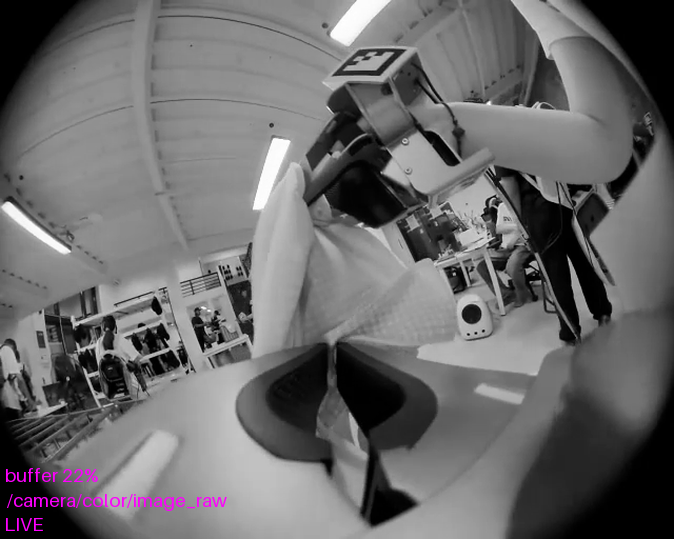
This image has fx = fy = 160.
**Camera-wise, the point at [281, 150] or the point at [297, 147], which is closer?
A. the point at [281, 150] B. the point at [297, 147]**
A

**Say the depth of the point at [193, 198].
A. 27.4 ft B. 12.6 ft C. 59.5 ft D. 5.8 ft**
D

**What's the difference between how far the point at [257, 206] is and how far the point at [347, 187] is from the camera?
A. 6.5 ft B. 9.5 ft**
A

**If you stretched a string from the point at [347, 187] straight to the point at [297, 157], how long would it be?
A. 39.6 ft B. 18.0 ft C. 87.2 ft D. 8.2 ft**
D

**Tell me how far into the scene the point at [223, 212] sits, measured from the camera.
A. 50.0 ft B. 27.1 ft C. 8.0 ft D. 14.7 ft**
C

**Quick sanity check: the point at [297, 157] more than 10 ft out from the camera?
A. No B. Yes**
A

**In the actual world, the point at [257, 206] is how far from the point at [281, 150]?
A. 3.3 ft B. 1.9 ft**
A

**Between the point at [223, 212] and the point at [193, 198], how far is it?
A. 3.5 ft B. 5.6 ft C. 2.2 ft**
C

